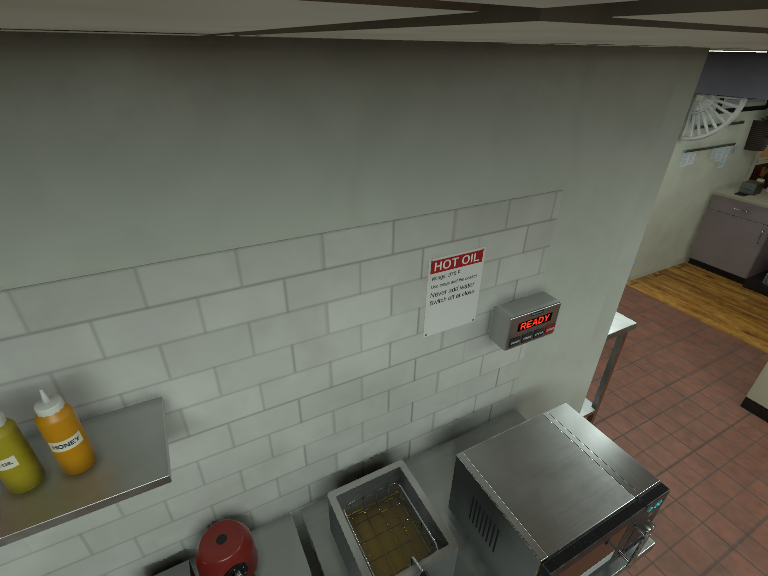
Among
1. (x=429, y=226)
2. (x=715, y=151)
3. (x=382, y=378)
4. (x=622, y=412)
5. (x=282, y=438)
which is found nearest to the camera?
(x=429, y=226)

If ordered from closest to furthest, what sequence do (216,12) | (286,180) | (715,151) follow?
(216,12)
(286,180)
(715,151)

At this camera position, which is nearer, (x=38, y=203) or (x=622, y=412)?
(x=38, y=203)

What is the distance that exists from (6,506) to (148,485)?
0.236m

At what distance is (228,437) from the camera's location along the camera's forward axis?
3.772ft

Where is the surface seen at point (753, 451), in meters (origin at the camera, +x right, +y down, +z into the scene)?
(2.455, 1.087, 2.758)

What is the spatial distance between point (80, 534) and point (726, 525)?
10.031 ft

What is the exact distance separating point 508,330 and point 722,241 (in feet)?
15.935

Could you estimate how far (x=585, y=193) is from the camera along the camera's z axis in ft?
4.591

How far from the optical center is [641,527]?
1240mm

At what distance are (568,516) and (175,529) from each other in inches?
44.06

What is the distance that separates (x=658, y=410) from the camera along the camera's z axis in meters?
3.059

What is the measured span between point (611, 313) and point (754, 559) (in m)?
1.621

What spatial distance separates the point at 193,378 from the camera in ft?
3.325

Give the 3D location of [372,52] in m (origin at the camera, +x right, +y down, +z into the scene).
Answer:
(-0.024, -0.490, 0.864)

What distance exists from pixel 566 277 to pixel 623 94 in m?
0.631

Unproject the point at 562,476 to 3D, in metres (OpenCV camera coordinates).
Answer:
(0.533, 0.562, 1.238)

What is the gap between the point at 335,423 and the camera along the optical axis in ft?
4.368

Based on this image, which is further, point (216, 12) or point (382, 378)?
point (382, 378)

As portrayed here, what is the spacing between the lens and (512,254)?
1.363 m

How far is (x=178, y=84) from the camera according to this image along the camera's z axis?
2.405 ft

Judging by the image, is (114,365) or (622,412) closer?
(114,365)

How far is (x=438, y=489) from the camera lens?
151.0 centimetres
